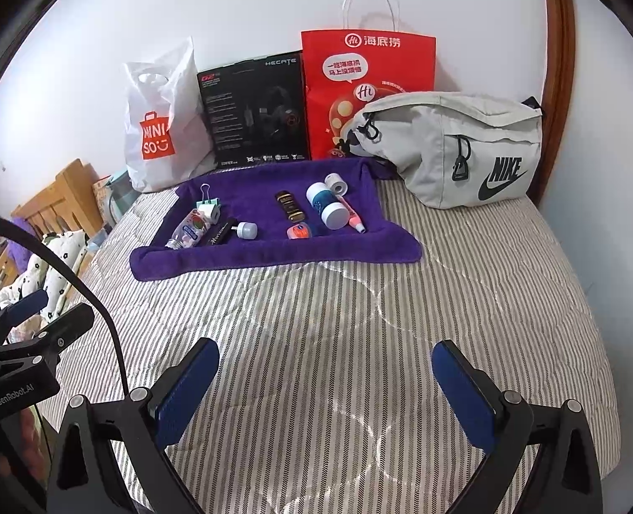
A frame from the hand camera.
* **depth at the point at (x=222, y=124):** 45 centimeters
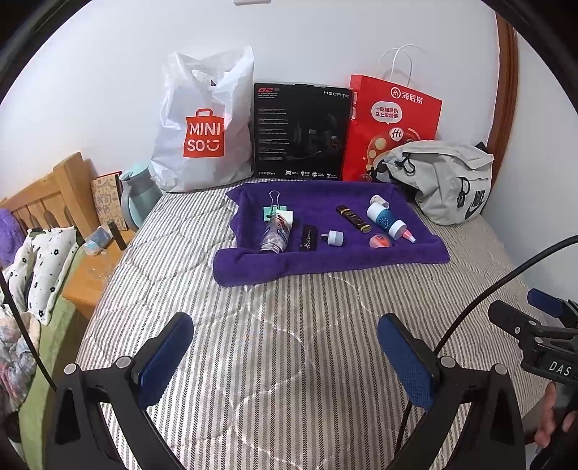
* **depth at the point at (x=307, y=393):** 20 centimeters
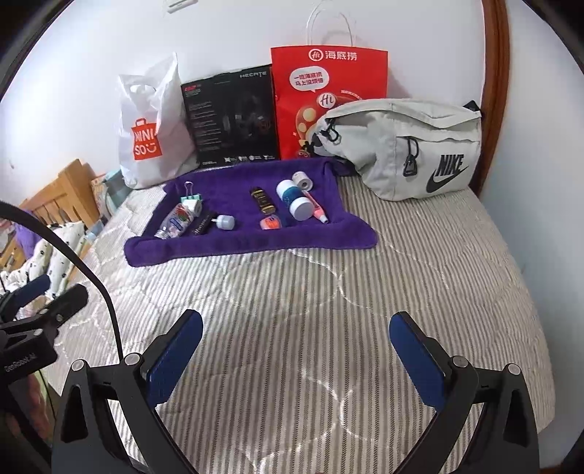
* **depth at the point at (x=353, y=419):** 16 centimeters
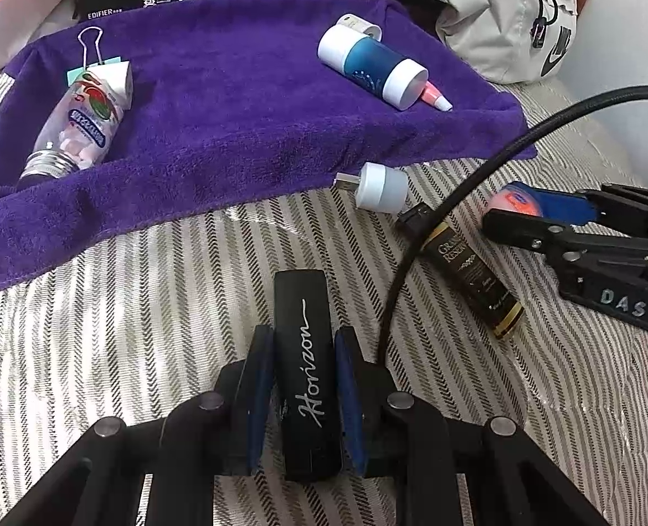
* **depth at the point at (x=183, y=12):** 21 centimeters
